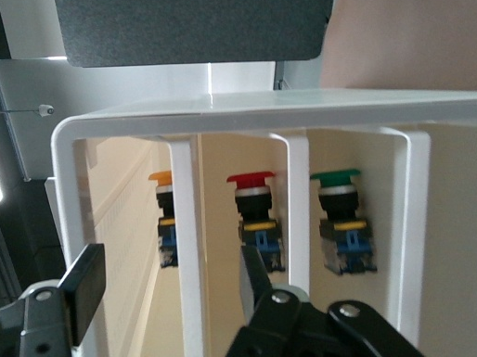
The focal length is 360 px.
In the end effector's frame, what is the left/right and up/down move toward the red-capped button at column 249, row 180? A rough figure will do. Answer in a sentence.
To aim the arm at the red-capped button at column 249, row 180, jog it 54 millimetres to the right and 18 millimetres up.

How far in front of the tool tip does the red-capped button at column 249, row 180 sit along the approach axis, ignoring sideways offset? A rough figure will do. Answer in a sentence.
Along the tool axis, the red-capped button at column 249, row 180 sits beyond the tool tip by 124 millimetres.

